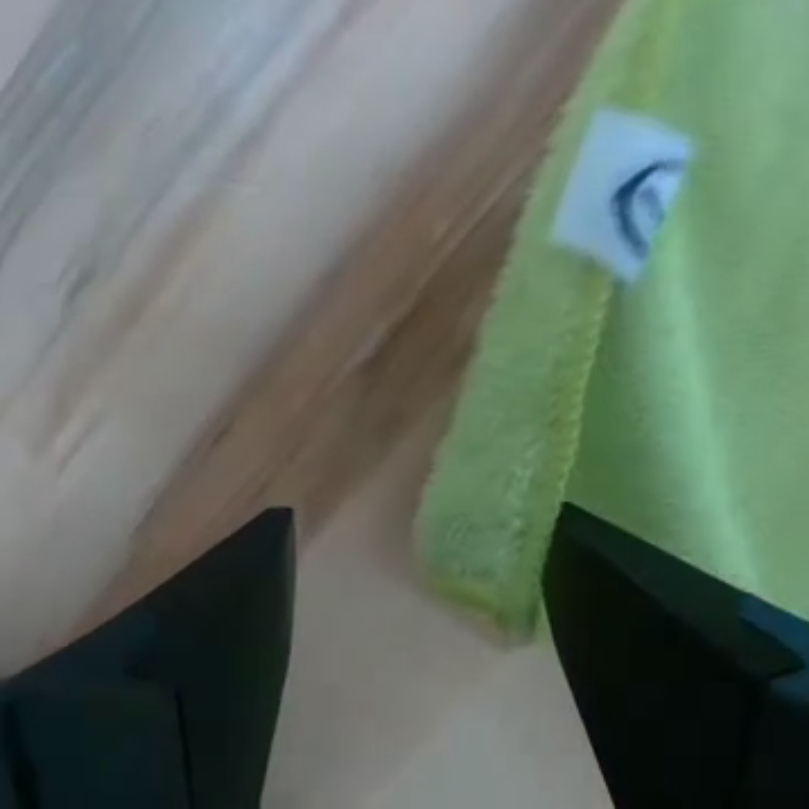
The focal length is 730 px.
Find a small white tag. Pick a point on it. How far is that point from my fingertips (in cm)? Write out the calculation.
Where the fingertips would meet: pixel (414, 538), depth ≈ 11.0 cm
Small white tag: pixel (633, 163), depth ≈ 10.4 cm
Forward = object depth − fingertip depth = 10.4 − 11.0 = -0.6 cm
Right of the fingertips ≈ 3.1 cm
Down from the fingertips ≈ -5.4 cm
Straight-line distance = √(forward² + right² + down²) = √((-0.6)² + 3.1² + (-5.4)²) = 6.3 cm
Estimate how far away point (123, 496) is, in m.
0.14
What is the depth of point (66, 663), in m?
0.06
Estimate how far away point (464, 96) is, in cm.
11.6
